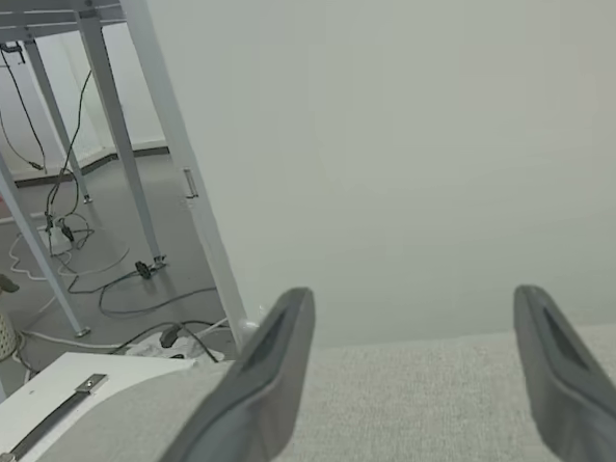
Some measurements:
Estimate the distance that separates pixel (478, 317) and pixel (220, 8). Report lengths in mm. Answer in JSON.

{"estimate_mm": 442}

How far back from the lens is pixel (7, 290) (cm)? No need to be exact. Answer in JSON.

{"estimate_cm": 135}

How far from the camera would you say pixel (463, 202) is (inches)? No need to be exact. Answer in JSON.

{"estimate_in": 21}

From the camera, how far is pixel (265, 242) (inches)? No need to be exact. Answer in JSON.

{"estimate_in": 25}

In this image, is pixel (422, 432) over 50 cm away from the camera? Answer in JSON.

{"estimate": false}

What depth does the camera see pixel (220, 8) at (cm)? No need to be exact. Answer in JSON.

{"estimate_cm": 53}

